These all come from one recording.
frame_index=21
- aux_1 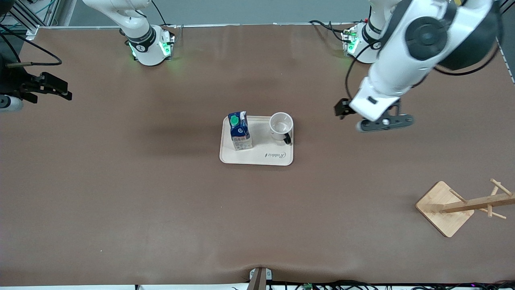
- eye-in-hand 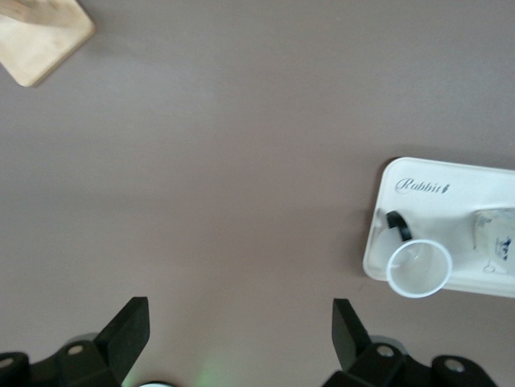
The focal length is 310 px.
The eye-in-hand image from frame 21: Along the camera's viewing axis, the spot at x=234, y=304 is 0.597 m out.
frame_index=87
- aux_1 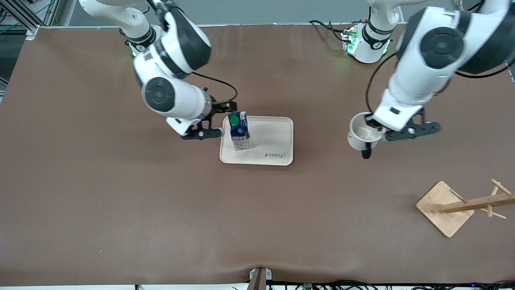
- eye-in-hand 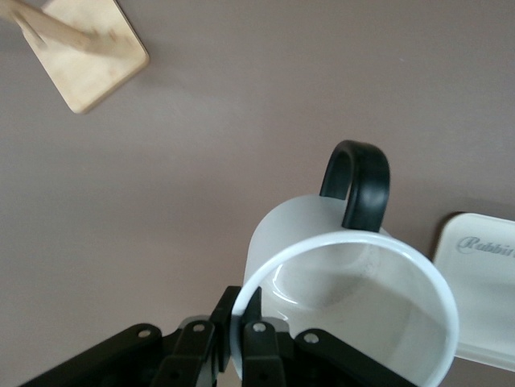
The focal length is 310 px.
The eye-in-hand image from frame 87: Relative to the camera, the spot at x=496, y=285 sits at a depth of 0.457 m.
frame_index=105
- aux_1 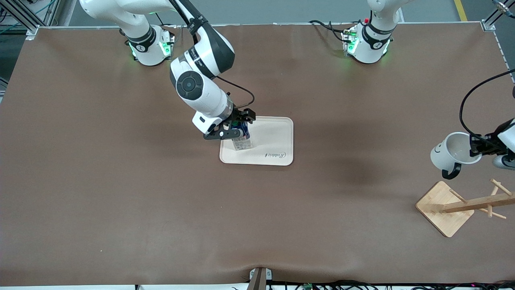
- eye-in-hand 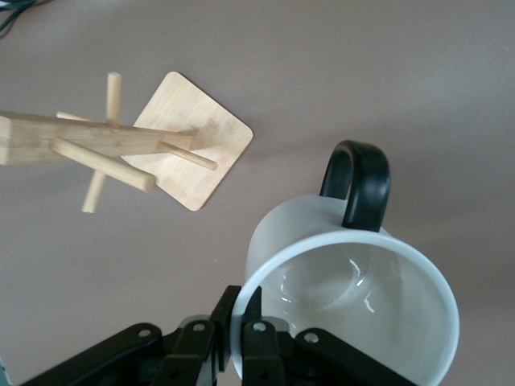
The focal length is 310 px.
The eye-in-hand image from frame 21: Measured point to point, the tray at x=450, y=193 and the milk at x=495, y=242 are 0.097 m apart.
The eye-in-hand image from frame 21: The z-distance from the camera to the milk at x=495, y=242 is 0.473 m.
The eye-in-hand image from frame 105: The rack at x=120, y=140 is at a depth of 0.273 m.
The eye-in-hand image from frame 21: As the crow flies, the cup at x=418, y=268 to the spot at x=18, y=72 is 0.741 m.
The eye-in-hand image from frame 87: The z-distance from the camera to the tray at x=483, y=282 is 0.460 m.
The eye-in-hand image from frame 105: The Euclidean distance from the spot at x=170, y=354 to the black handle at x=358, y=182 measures 0.092 m.
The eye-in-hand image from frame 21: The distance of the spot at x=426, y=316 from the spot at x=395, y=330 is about 0.062 m.
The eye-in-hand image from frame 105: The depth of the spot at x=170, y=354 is 0.095 m.
